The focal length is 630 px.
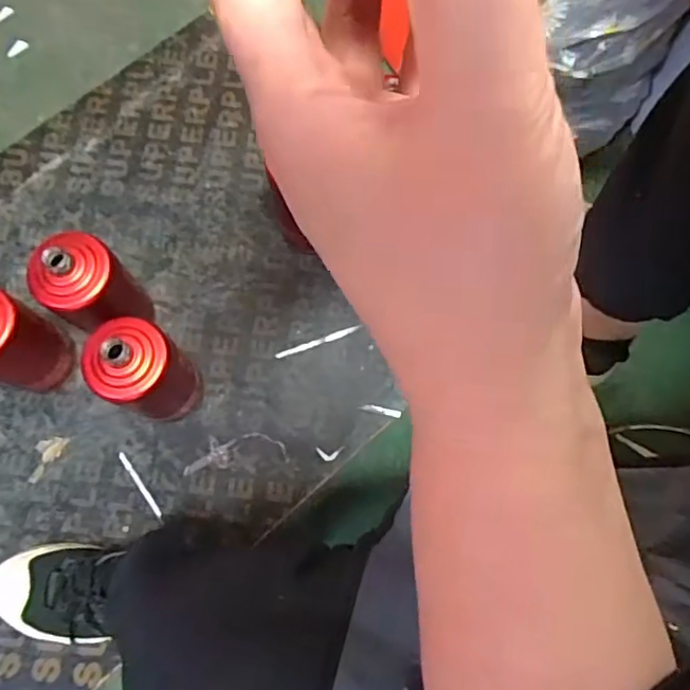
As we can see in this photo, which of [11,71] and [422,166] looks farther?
[11,71]

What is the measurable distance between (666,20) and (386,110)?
746mm

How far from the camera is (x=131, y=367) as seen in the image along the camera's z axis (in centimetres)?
58.3

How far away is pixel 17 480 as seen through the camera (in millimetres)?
723

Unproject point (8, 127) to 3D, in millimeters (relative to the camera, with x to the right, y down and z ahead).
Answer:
(-524, -339, 980)

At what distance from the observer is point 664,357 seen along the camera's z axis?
899mm

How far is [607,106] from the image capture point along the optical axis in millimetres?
855

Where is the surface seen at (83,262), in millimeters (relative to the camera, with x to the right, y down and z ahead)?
(-255, -80, 611)

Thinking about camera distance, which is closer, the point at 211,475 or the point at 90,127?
the point at 211,475

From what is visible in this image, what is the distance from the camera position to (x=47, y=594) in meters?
0.635

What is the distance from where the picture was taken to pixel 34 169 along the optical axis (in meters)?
0.819

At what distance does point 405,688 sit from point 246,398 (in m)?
0.542

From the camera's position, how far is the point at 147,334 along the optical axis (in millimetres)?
599

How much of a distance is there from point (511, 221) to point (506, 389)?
3.6cm

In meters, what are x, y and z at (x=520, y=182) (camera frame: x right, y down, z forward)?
(0.034, -0.031, 0.120)

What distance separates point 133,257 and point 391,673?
2.214ft

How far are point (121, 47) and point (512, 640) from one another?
1096 mm

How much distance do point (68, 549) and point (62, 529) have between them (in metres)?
0.047

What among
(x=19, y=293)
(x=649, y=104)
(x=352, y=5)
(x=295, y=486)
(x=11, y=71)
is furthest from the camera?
(x=11, y=71)

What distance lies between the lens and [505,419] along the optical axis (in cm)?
13.8

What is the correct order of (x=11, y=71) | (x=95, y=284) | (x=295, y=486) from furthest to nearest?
(x=11, y=71) > (x=295, y=486) > (x=95, y=284)

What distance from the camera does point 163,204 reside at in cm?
81.0

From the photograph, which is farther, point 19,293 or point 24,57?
point 24,57
